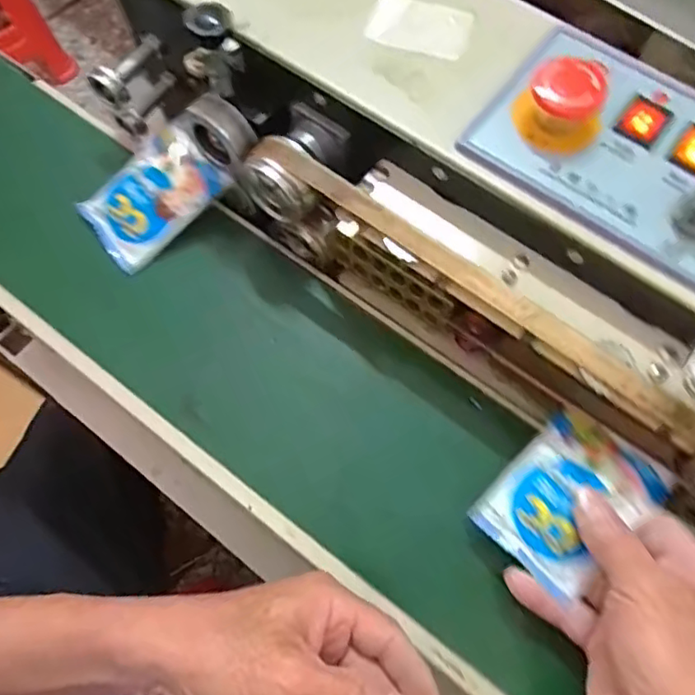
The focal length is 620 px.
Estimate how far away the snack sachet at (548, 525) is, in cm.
34.9
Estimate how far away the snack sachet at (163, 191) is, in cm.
43.2
